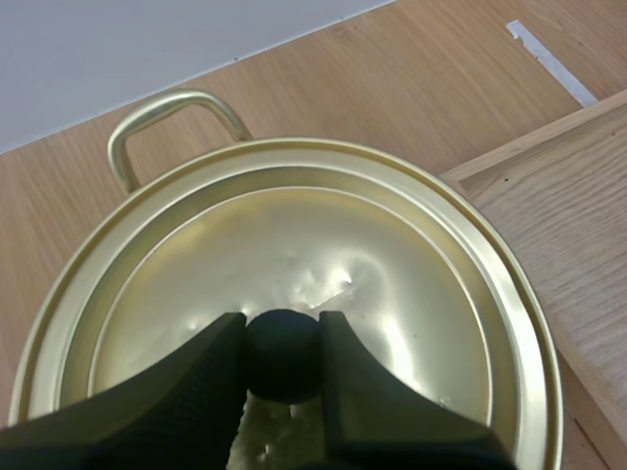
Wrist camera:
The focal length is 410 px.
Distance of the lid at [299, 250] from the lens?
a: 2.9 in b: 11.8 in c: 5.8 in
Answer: c
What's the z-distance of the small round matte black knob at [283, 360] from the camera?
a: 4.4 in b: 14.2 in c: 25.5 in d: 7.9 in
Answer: a
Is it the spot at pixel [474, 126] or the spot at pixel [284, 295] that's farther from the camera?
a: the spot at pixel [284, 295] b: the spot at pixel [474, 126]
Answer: b
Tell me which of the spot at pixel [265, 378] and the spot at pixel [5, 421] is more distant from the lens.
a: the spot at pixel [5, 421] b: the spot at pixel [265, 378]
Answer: a
